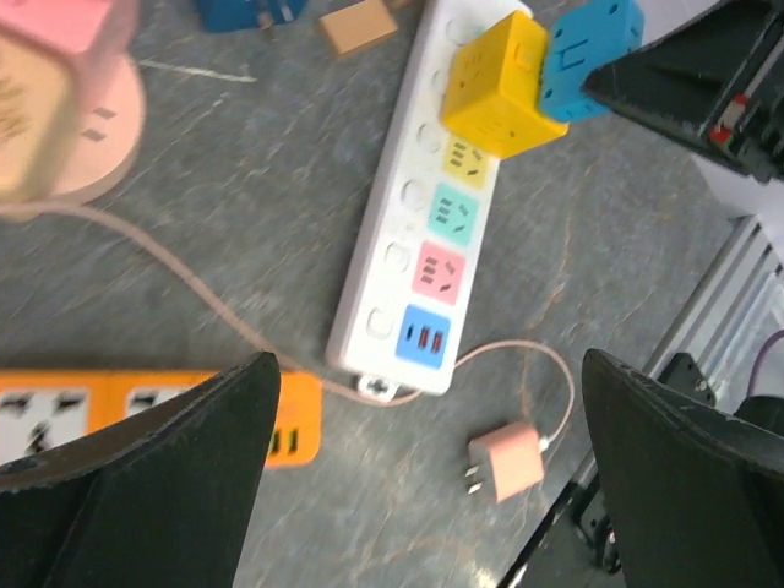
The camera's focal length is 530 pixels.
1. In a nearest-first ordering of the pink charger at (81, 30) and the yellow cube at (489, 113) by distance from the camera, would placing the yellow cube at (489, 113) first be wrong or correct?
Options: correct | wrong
wrong
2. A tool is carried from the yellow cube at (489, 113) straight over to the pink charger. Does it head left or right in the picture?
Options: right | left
left
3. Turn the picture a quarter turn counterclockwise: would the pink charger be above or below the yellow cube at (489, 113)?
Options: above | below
below
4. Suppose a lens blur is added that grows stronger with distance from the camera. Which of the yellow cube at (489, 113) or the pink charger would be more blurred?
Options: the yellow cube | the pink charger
the yellow cube
